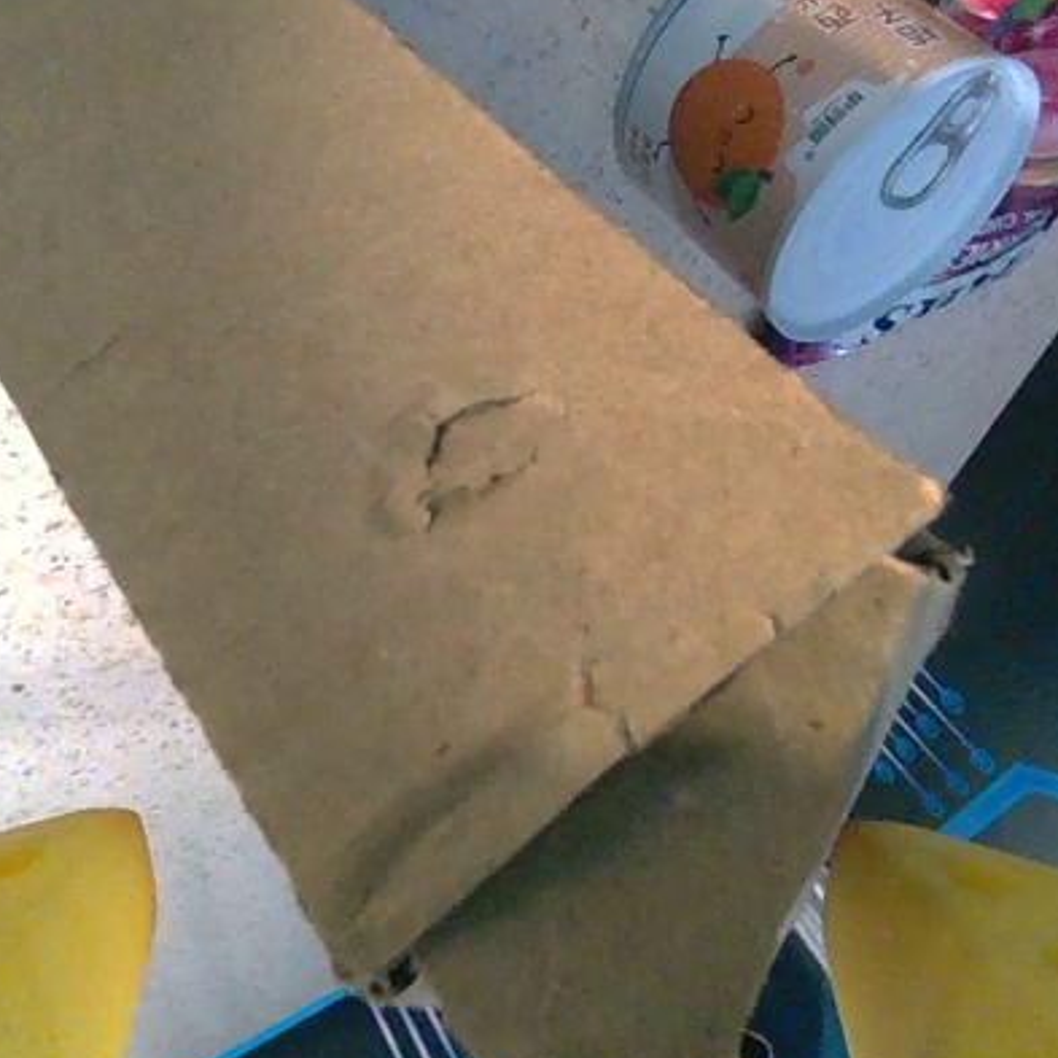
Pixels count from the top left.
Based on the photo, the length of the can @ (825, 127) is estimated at 0.095 meters.
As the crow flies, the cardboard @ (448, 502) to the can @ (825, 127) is 0.167 meters.
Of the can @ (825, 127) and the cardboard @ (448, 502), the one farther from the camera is the can.
